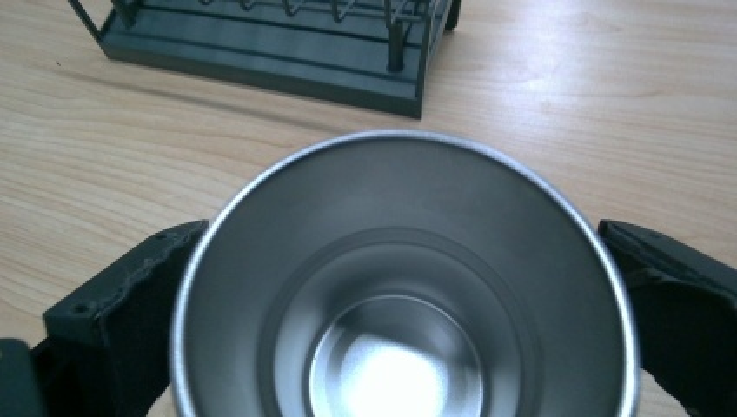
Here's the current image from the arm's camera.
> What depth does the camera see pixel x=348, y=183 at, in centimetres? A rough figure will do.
8 centimetres.
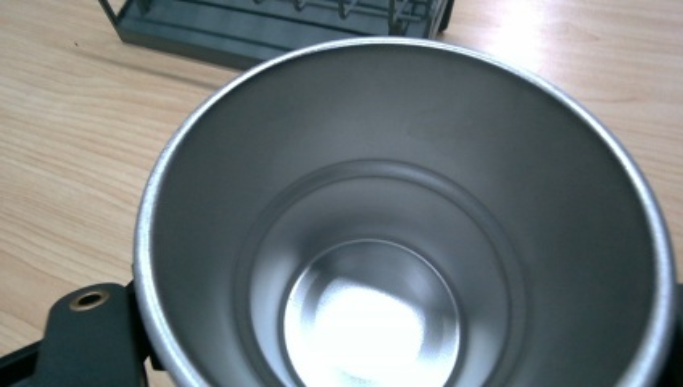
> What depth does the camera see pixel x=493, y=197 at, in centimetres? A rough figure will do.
8 centimetres.
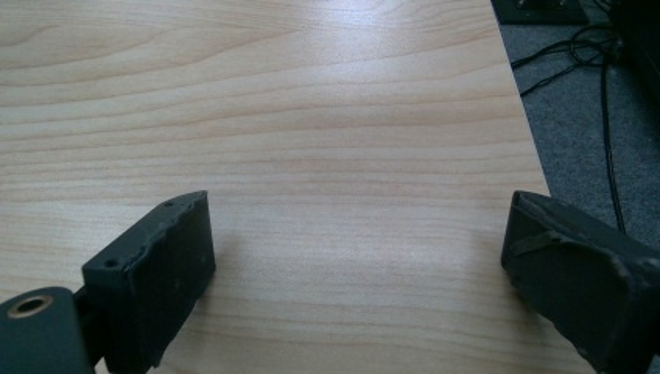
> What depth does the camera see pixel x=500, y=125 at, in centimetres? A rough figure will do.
12 centimetres.
